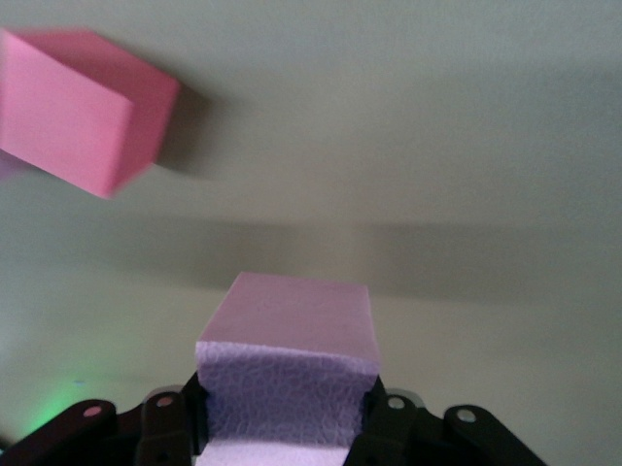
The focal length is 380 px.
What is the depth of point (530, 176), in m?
0.235
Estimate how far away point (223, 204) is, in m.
0.264
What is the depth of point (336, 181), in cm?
24.8
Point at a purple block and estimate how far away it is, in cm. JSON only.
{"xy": [287, 373], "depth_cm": 11.6}
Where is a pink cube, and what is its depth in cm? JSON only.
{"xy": [79, 108], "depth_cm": 17.8}
